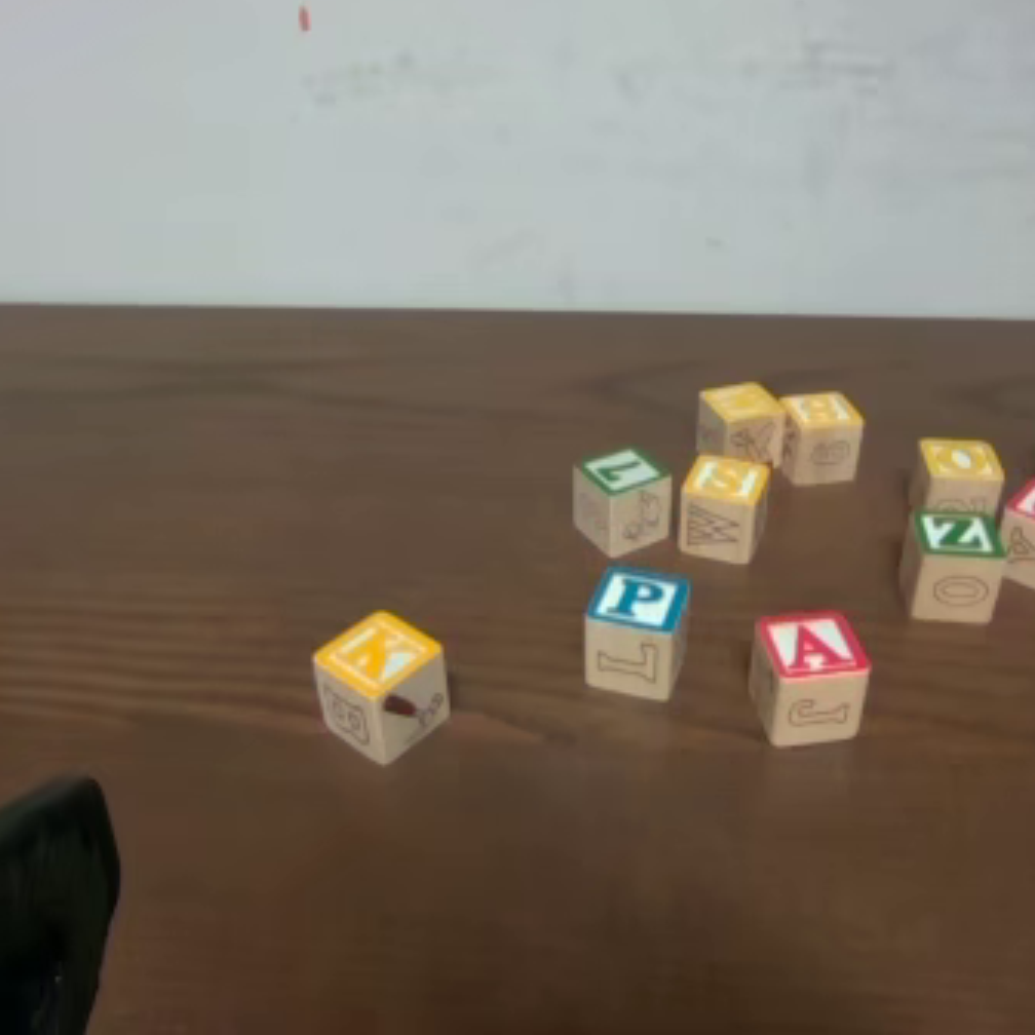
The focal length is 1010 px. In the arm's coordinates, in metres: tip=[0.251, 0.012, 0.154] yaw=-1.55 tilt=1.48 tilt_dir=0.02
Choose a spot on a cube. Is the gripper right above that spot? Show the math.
Cube: pixel (633, 620)
Spot straight below the gripper: below the picture
Offset right in the picture ≈ 0.015 m
Offset up in the picture ≈ 0.192 m
Picture right, in the arm's axes = (cos(yaw), sin(yaw)) = (cos(-1.55), sin(-1.55)) = (0.021, -1.000)
Picture up, in the arm's axes = (-sin(yaw), cos(yaw)) = (1.000, 0.021)
Move = offset right × picture right + offset up × picture up = 0.015 × (0.021, -1.000) + 0.192 × (1.000, 0.021) = (0.192, -0.011) m
New position = tip + move = (0.251, 0.012) + (0.192, -0.011) = (0.443, 0.001) m
Length of the move = √(0.192² + (-0.011)²) = 0.192 m
Lined up (within 0.02 m)? 0.192 ≥ 0.02, so no
